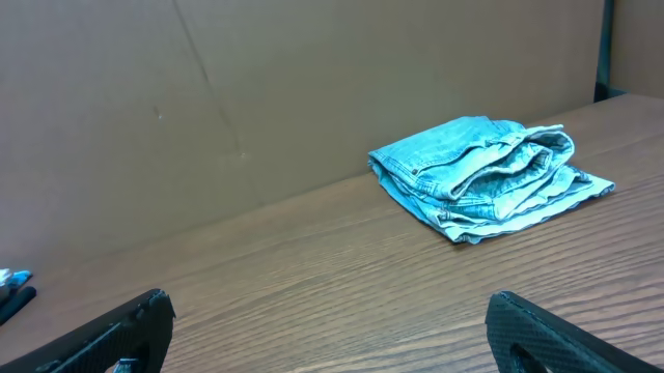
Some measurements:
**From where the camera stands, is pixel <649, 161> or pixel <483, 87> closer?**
pixel <649, 161>

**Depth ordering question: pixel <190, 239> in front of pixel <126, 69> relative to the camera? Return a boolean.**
false

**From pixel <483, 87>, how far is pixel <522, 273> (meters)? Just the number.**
0.384

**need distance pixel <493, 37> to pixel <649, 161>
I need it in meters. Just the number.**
0.287

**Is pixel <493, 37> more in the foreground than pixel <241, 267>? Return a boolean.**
false

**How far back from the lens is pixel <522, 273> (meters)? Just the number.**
0.319

